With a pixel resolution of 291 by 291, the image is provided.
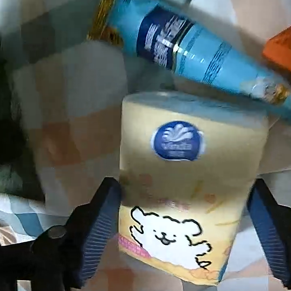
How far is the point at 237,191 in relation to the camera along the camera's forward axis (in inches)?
3.51

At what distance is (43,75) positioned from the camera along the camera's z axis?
13.4 centimetres

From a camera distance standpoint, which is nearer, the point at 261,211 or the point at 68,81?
the point at 261,211

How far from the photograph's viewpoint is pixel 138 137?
0.102 meters

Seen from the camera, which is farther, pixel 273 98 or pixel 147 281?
pixel 147 281

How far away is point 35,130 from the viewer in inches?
5.87

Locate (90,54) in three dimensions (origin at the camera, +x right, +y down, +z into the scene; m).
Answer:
(-0.029, -0.046, 0.121)

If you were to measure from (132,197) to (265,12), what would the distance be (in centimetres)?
10.3

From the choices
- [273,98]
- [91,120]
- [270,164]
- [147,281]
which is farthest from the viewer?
[147,281]

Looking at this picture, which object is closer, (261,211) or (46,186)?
(261,211)

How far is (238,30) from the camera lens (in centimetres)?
9.6

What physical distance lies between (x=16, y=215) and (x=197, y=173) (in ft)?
0.558

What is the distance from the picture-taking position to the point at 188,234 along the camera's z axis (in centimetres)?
10.4

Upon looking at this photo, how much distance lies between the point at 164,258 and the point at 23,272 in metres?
0.068

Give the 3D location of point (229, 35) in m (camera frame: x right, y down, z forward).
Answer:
(0.036, -0.048, 0.098)

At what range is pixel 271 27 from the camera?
91 mm

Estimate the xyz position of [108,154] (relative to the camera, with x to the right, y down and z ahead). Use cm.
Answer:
(-2.0, 0.5, 13.7)

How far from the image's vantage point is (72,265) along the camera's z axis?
2.86 inches

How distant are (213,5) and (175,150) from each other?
0.218 feet

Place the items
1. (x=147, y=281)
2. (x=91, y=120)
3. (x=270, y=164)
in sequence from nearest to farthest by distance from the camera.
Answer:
(x=270, y=164) < (x=91, y=120) < (x=147, y=281)

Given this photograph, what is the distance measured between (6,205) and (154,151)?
164 millimetres

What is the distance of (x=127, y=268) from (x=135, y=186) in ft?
0.286

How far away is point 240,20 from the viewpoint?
0.094m
